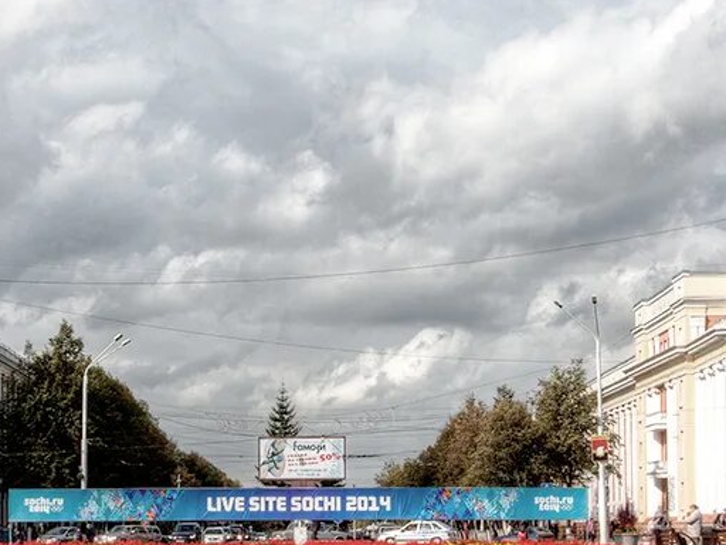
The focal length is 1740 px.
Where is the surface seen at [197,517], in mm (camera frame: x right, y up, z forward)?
(-5803, -8594, 60973)

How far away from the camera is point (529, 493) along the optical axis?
60365 mm

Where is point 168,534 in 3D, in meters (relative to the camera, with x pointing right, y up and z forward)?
(-8.56, -11.49, 76.18)

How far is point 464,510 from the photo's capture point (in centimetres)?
6050

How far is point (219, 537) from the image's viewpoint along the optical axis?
256 ft

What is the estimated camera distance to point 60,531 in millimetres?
74783

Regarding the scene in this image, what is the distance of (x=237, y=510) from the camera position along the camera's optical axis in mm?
60865

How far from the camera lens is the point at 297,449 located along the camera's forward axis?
7565cm

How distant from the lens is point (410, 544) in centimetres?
4265

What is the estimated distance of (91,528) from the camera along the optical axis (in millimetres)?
72032

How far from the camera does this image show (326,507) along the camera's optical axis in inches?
2414

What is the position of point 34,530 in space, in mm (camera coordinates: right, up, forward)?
(-14450, -11332, 76175)
